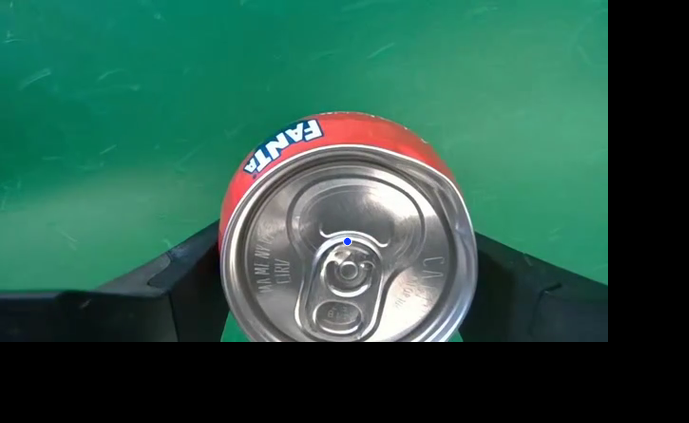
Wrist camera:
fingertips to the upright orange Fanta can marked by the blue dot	4.3 centimeters
